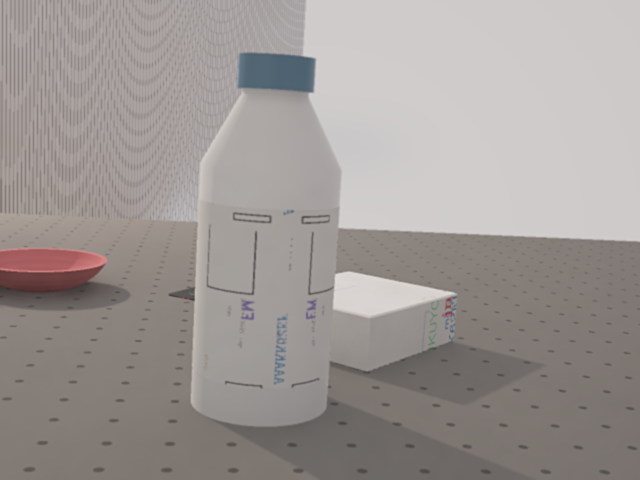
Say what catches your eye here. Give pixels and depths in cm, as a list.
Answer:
- bowl [47, 263]: 55.6 cm

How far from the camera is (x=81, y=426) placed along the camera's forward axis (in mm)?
307

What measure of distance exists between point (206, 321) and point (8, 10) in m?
4.156

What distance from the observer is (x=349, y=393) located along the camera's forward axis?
36.2cm

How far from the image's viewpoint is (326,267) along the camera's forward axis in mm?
322

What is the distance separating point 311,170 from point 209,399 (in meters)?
0.096

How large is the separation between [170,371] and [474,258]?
1.375 ft

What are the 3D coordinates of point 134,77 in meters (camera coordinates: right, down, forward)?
(-1.041, -0.912, 4.713)

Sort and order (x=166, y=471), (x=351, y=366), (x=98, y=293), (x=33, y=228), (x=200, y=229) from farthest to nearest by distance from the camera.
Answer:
1. (x=33, y=228)
2. (x=98, y=293)
3. (x=351, y=366)
4. (x=200, y=229)
5. (x=166, y=471)

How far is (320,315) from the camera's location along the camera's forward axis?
323 millimetres

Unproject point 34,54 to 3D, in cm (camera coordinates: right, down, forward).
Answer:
(-142.4, -92.5, 418.9)

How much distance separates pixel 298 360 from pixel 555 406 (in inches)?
4.75

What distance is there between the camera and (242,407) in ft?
1.040

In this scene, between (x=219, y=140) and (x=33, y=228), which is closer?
(x=219, y=140)

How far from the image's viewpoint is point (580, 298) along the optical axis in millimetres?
595

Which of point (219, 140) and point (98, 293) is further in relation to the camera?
point (98, 293)

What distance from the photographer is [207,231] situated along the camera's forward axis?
0.317m

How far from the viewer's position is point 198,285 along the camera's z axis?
0.326 meters
